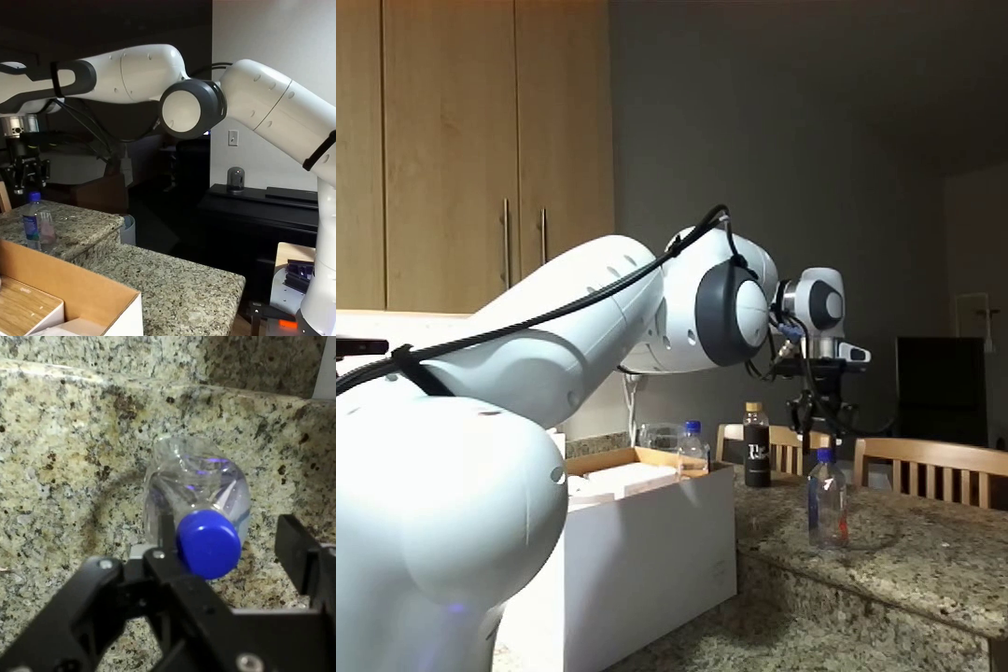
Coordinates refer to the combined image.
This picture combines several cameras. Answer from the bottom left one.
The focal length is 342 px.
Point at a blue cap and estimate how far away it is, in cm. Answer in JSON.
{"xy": [209, 545], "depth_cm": 15.0}
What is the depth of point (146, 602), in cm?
11.9
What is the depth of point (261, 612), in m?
0.099
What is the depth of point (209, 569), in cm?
15.1
